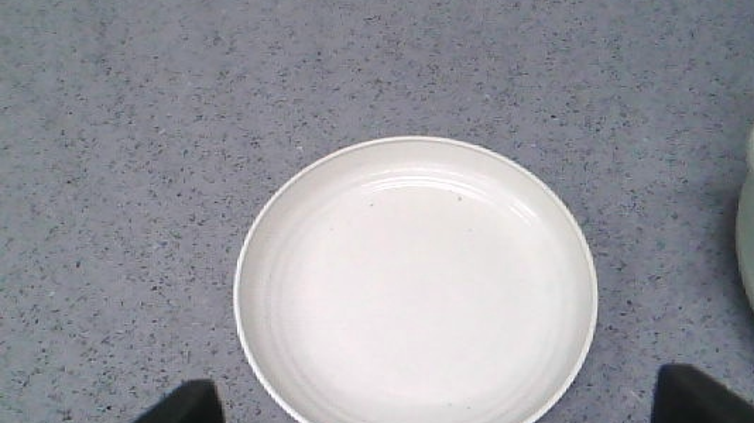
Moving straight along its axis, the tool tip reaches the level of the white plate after 258 mm.
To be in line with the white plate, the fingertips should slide 7 mm left.
